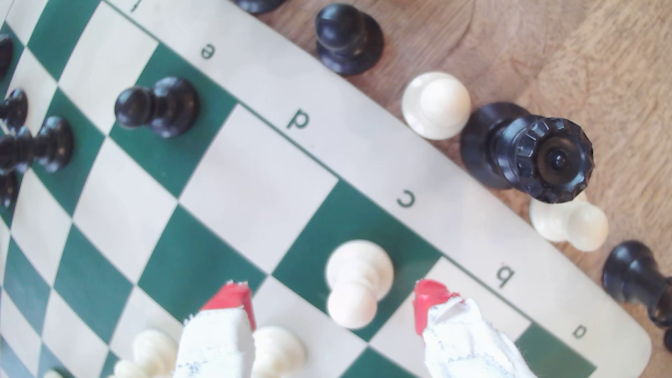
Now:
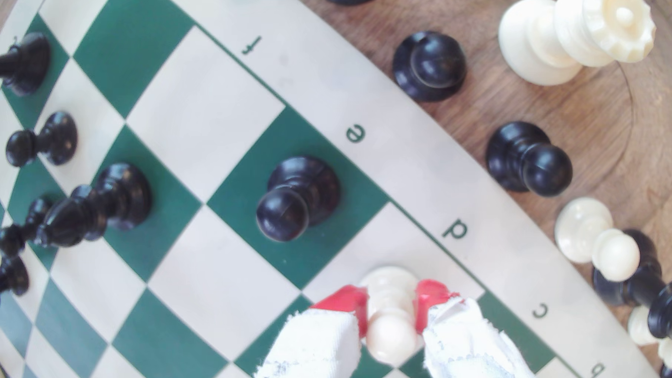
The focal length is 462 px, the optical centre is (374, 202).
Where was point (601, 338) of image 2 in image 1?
[497, 231]
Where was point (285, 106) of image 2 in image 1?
[158, 43]
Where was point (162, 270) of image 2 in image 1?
[82, 203]
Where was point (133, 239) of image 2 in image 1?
[61, 178]
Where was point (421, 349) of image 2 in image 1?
[289, 249]
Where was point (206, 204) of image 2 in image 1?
[108, 135]
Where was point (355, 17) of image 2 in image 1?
out of view
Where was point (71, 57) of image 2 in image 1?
[26, 46]
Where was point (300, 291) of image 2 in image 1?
[178, 200]
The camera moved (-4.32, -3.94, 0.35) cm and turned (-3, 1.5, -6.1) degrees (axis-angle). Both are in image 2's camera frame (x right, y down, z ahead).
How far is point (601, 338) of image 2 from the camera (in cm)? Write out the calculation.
Match in image 1: (497, 231)
Lens distortion: too large to triangulate
Depth by eye ≈ 12.7 cm
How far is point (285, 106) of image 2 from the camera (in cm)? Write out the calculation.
Match in image 1: (158, 43)
Lens distortion: too large to triangulate
Depth by eye ≈ 11.5 cm
